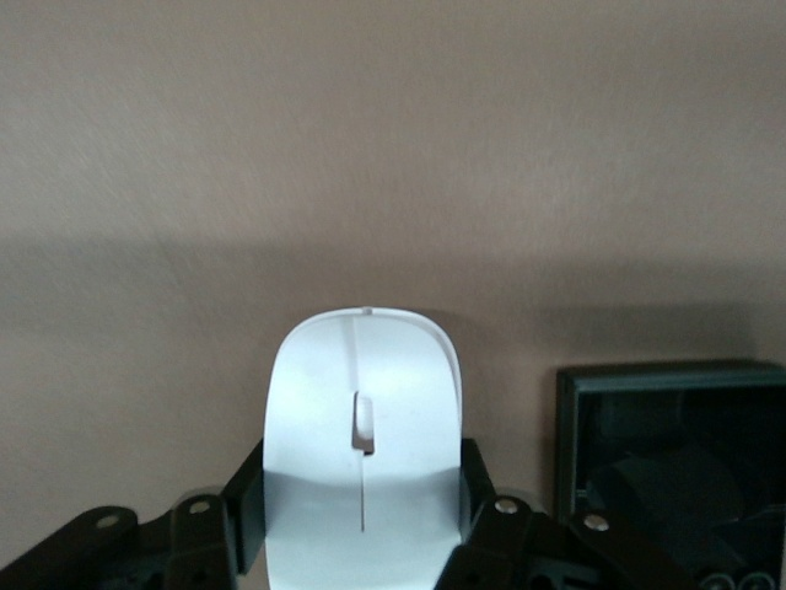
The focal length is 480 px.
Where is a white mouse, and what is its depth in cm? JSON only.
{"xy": [361, 464], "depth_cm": 12.9}
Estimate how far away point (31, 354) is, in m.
0.153
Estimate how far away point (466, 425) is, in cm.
15.9
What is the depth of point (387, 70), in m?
0.145
